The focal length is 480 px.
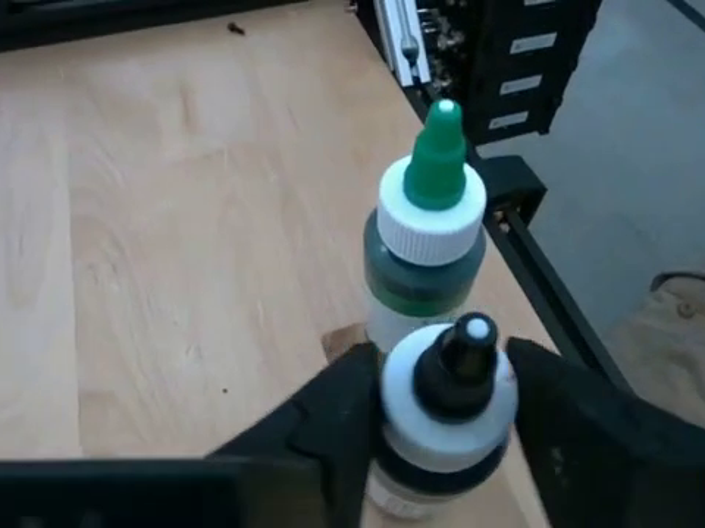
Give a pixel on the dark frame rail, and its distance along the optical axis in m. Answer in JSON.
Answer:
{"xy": [545, 299], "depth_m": 0.212}

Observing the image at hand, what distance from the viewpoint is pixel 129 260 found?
0.234m

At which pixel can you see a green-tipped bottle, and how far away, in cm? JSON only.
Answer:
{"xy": [425, 220], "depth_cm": 11.4}

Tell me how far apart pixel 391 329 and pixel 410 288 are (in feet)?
0.089

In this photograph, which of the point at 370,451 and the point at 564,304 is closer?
the point at 370,451

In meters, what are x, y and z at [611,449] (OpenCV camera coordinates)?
(0.035, 0.025, 0.061)

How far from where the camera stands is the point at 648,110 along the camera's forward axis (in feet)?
4.371

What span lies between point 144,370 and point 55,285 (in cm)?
6.6

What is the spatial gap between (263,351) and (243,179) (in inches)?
4.03

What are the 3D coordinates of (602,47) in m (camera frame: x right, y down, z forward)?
(0.842, -0.730, 1.527)

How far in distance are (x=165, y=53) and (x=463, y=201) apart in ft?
0.958

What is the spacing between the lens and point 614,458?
0.198ft

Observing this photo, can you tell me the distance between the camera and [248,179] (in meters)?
0.261

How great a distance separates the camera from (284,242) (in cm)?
23.6

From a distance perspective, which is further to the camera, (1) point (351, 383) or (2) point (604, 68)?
(2) point (604, 68)

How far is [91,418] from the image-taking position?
0.191m

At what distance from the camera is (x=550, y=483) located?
0.081 m

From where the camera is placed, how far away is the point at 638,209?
1.120m

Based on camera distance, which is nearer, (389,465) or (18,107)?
(389,465)
